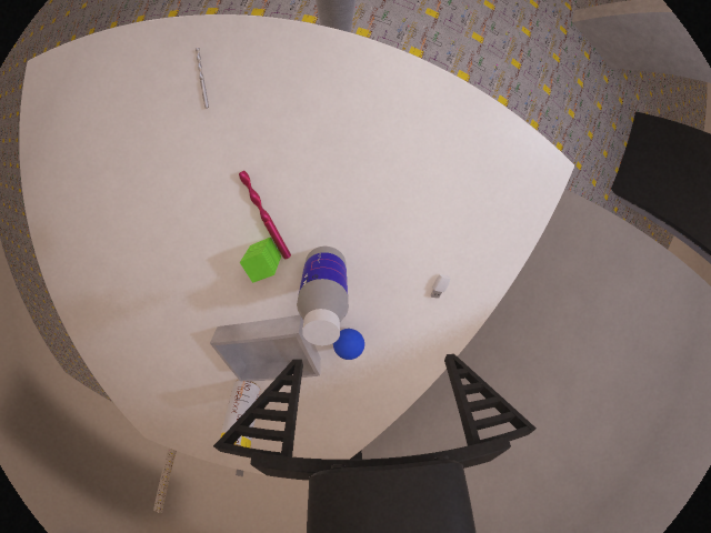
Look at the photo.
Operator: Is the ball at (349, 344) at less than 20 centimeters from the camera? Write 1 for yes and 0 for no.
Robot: 0
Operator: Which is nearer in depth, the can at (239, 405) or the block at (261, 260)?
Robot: The block.
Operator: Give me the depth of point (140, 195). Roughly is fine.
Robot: 22 centimeters.
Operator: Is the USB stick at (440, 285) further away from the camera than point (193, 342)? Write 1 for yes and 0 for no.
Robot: 0
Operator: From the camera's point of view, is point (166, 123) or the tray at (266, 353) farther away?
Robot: The tray at (266, 353).
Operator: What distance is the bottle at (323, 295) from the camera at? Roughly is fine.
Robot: 21 centimeters.
